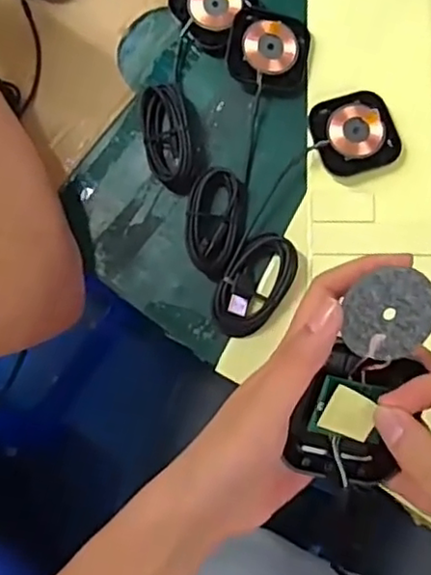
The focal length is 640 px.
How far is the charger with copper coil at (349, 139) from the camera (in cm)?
46.6
